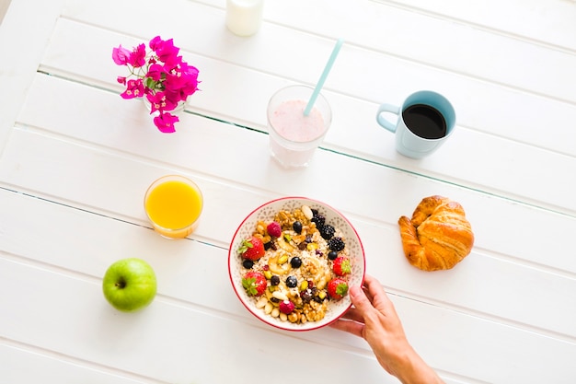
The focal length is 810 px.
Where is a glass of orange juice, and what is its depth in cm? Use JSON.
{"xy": [173, 205], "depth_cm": 110.2}
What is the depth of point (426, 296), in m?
1.11
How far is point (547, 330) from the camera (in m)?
1.12
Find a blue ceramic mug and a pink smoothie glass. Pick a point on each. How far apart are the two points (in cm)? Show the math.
Blue ceramic mug: pixel (420, 122), depth ≈ 112.0 cm
Pink smoothie glass: pixel (296, 125), depth ≈ 109.7 cm
Offset in the image plane ≈ 17.1 cm
Depth offset = 112.0 − 109.7 = 2.3 cm
Distance = √(offset in the image plane² + depth offset²) = √(17.1² + 2.3²) = 17.3 cm
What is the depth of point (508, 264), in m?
1.14
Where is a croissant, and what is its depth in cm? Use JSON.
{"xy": [436, 234], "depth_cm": 109.0}
